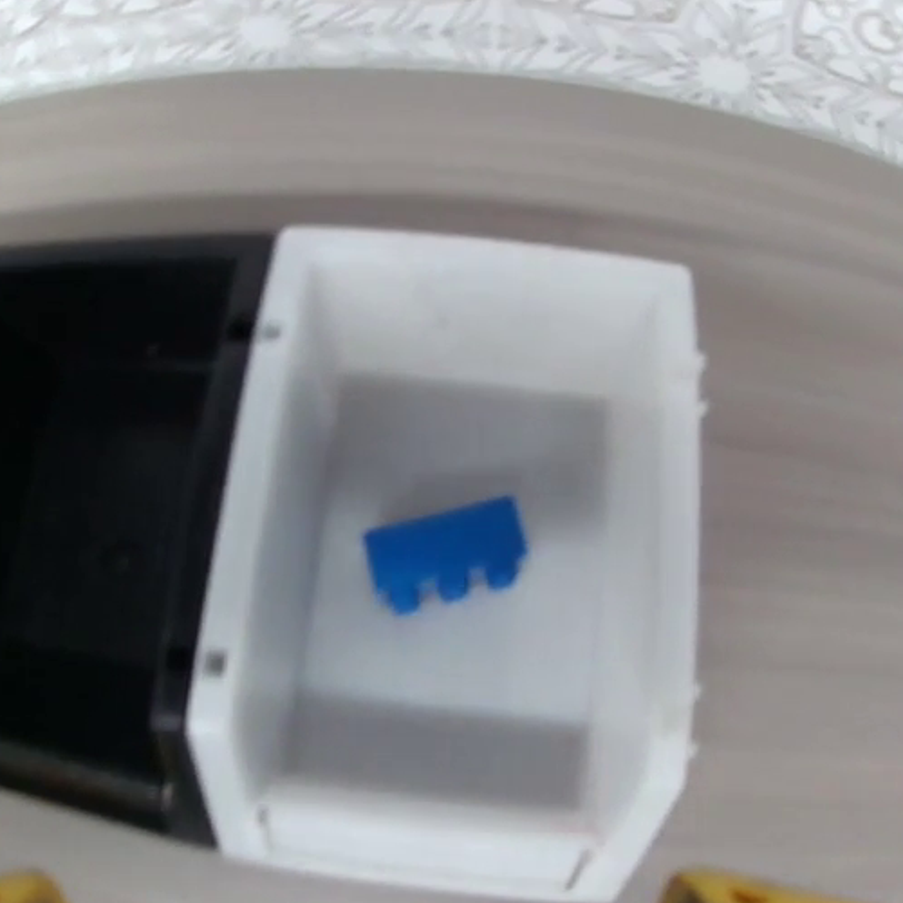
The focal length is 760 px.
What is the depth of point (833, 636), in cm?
23.9
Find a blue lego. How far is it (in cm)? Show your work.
Position in the image: (446, 555)
Endpoints: (371, 576), (524, 538)
Size in pixels = sqrt((524 - 371)^2 + (576 - 538)^2) = 158 px
Actual size ≈ 4.7 cm
Distance from the camera = focal length * actual size / size in pixels = 760 * 4.7 / 158 = 22.6 cm
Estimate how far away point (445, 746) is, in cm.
24.4
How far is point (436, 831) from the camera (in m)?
0.197
